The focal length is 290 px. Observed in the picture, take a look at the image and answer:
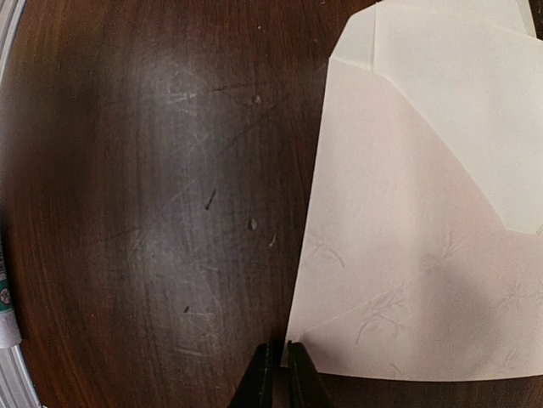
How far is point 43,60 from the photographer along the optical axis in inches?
4.43

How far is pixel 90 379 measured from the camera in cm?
10.6

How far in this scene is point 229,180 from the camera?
9.7 cm

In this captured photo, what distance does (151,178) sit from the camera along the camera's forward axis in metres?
0.101

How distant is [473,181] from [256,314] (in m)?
0.090

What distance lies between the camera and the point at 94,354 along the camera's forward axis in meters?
0.105

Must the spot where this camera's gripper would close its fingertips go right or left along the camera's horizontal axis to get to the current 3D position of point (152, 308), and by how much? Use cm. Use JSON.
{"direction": "left", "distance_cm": 5.0}

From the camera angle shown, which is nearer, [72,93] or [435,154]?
[435,154]

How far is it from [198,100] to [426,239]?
3.68 inches

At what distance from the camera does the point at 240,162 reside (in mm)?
96

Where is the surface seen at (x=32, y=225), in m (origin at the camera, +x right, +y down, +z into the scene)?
(-0.125, 0.012, 0.111)

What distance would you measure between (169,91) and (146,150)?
0.024 meters

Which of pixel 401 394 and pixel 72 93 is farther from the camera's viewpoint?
pixel 72 93

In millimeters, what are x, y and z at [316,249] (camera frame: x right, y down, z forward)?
(13, 15, 92)

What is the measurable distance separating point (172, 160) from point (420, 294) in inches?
3.94

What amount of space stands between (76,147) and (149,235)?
5.6 centimetres

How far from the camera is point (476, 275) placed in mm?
85

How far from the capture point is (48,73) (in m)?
0.111

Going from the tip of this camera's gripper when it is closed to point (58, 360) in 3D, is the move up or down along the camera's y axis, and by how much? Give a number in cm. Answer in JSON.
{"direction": "down", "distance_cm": 3.2}

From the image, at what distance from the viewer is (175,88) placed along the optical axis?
0.100m

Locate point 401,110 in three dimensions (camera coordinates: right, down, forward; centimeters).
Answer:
(4.3, -3.1, 8.9)

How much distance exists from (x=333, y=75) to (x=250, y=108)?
31 mm

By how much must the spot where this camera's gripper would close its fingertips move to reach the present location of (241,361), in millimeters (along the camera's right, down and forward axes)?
(-14, 5, 4)

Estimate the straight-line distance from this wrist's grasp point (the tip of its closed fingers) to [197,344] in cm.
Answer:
3.2

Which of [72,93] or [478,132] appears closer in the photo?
[478,132]
